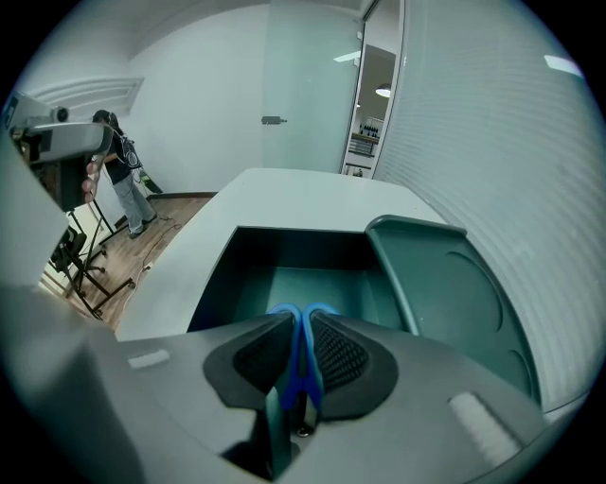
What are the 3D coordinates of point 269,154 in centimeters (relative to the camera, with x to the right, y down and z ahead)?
(-40.0, -100.2, 150.2)

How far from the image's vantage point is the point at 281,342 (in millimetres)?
84

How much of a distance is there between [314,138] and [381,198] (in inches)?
59.07

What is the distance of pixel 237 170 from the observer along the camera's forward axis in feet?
5.558

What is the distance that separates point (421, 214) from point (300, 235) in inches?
15.23

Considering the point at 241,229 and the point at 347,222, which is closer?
the point at 241,229

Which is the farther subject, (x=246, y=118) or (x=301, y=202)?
(x=246, y=118)

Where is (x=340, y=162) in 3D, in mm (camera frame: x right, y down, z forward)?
(466, -995, 1658)

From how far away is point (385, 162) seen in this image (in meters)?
0.671

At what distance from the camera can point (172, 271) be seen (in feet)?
0.499

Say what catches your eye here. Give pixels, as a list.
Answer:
- person [118, 179]
- blue scissors handles [305, 333]

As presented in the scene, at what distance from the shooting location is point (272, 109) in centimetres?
119.0

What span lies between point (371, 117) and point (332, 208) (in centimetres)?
320.0

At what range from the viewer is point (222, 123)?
1.302 m

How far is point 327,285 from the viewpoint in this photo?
17.2cm

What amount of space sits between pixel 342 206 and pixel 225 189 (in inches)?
11.69

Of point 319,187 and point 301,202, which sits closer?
point 301,202

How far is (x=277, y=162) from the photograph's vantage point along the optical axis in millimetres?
1570
